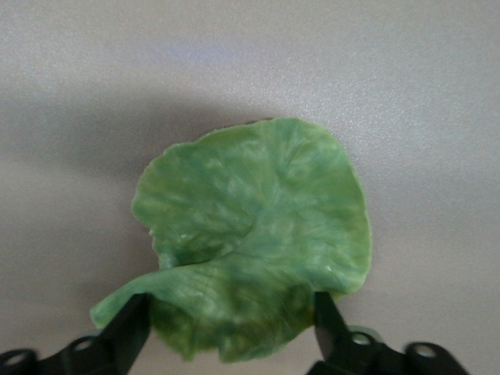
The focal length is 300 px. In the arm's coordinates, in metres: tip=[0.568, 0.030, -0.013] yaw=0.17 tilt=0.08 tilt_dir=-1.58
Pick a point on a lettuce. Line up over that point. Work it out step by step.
Lettuce: pixel (257, 211)
Where the gripper would land: (231, 298)
Error right in the picture ≈ 0.014 m
Error up in the picture ≈ 0.053 m
Picture right, in the arm's axes = (cos(yaw), sin(yaw)) = (cos(0.17), sin(0.17)) = (0.986, 0.169)
Picture up, in the arm's axes = (-sin(yaw), cos(yaw)) = (-0.169, 0.986)
Move = error right × picture right + error up × picture up = 0.014 × (0.986, 0.169) + 0.053 × (-0.169, 0.986) = (0.005, 0.055) m
New position = tip + move = (0.568, 0.030) + (0.005, 0.055) = (0.573, 0.085) m
Distance to move = √(0.005² + 0.055²) = 0.055 m
Already lined up (within 0.02 m)? 0.055 ≥ 0.02, so no
